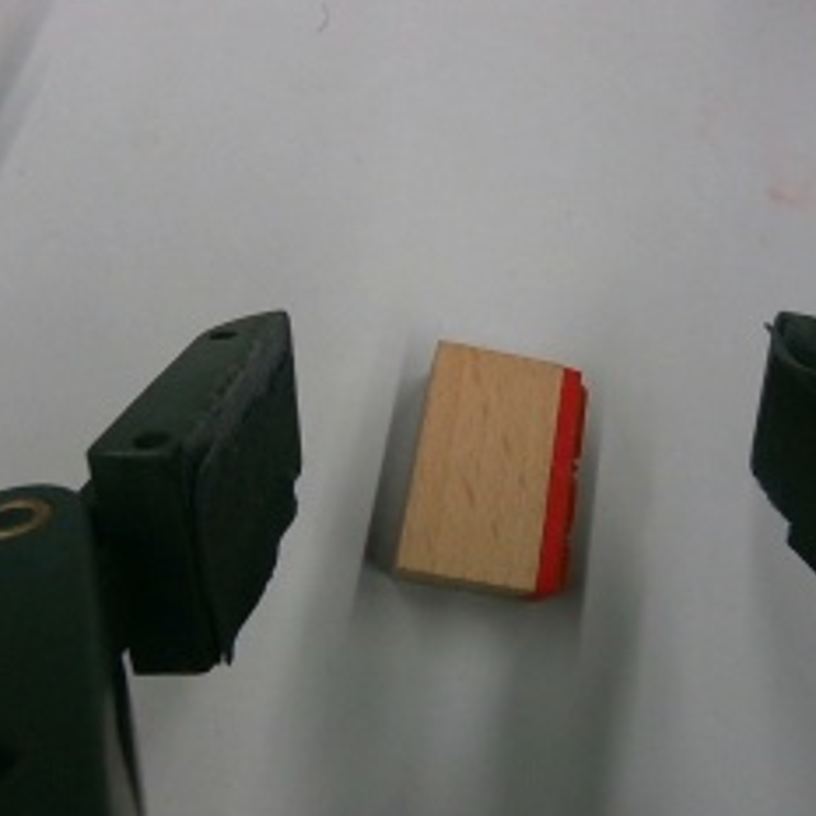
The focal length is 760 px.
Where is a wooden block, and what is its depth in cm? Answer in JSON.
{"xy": [488, 509], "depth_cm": 11.1}
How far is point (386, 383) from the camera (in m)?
0.132
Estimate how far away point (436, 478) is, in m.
0.111
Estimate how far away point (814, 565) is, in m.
0.089
